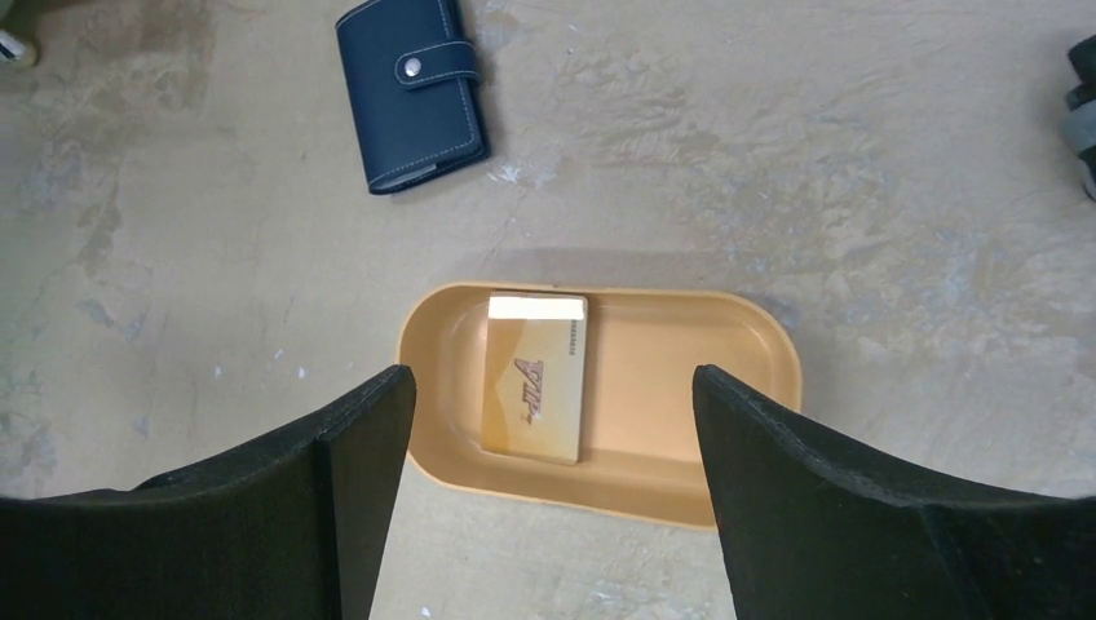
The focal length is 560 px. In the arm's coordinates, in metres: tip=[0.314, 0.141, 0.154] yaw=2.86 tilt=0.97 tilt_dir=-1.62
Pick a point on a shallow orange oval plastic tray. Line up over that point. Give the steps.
Shallow orange oval plastic tray: at (659, 332)
Where the gripper would land: (647, 359)
Error right in the picture ≈ 0.007 m
Error up in the picture ≈ 0.013 m
Picture right, in the arm's axes = (cos(yaw), sin(yaw)) = (cos(2.86), sin(2.86)) = (-0.961, 0.278)
Picture up, in the arm's axes = (-sin(yaw), cos(yaw)) = (-0.278, -0.961)
Move = error right × picture right + error up × picture up = 0.007 × (-0.961, 0.278) + 0.013 × (-0.278, -0.961) = (-0.010, -0.011) m
New position = tip + move = (0.314, 0.141) + (-0.010, -0.011) = (0.304, 0.130) m
Distance to move = √((-0.010)² + (-0.011)²) = 0.015 m
Already lined up (within 0.02 m)? 0.015 < 0.02, so yes
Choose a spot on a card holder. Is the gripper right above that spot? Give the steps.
Card holder: at (405, 48)
Where the gripper would land: (647, 359)
Error right in the picture ≈ -0.126 m
Error up in the picture ≈ 0.171 m
Picture right, in the arm's axes = (cos(yaw), sin(yaw)) = (cos(2.86), sin(2.86)) = (-0.961, 0.278)
Picture up, in the arm's axes = (-sin(yaw), cos(yaw)) = (-0.278, -0.961)
Move = error right × picture right + error up × picture up = -0.126 × (-0.961, 0.278) + 0.171 × (-0.278, -0.961) = (0.074, -0.199) m
New position = tip + move = (0.314, 0.141) + (0.074, -0.199) = (0.388, -0.058) m
Distance to move = √(0.074² + (-0.199)²) = 0.212 m
Lined up (within 0.02 m)? 0.212 ≥ 0.02, so no
